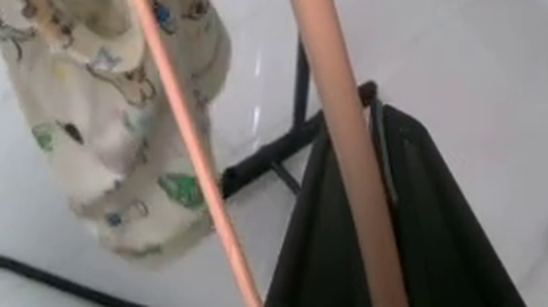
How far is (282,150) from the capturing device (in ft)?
4.12

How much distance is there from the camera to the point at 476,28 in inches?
57.08

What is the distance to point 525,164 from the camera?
4.227ft

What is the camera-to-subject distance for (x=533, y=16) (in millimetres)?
1466

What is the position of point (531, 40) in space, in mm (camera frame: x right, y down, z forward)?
(596, -264, 1436)

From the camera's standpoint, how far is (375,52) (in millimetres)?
1410

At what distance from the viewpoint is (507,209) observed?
1239mm

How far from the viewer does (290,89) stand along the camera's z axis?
4.411 ft

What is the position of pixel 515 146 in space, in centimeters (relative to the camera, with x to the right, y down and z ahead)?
(50.5, -1.6, 130.6)

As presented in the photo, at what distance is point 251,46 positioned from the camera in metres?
1.40

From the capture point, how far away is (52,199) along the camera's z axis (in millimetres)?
1204

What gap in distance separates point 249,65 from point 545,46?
2.230ft

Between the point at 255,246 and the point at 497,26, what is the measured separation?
776mm

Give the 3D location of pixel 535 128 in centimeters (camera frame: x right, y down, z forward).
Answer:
(55.7, -5.4, 132.7)
